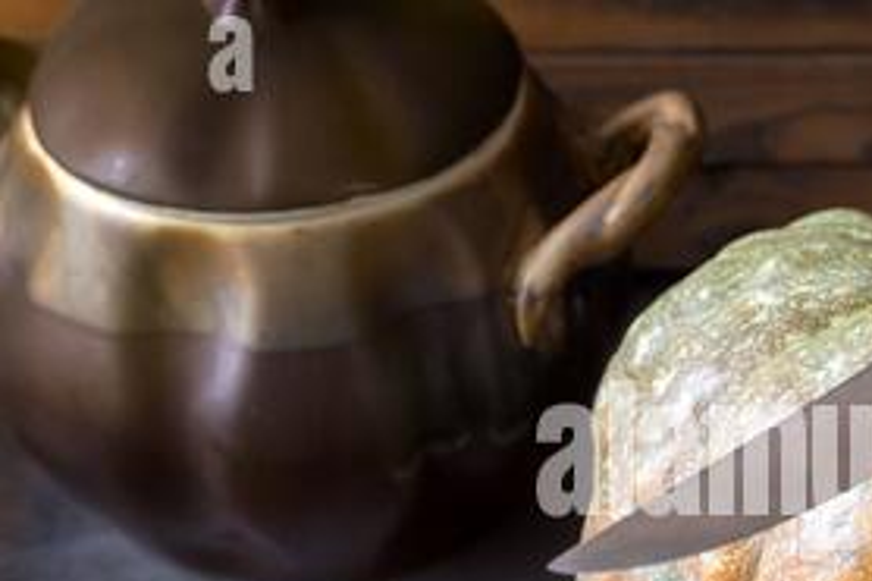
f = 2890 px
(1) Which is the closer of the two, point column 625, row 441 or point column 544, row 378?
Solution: point column 625, row 441
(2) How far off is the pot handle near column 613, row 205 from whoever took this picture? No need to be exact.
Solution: 1.04m
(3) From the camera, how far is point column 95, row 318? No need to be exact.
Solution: 1.00m
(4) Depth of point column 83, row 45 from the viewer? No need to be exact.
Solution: 1.00m
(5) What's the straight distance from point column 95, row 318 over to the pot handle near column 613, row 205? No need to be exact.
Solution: 0.19m
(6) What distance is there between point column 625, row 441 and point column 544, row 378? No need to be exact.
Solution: 0.16m
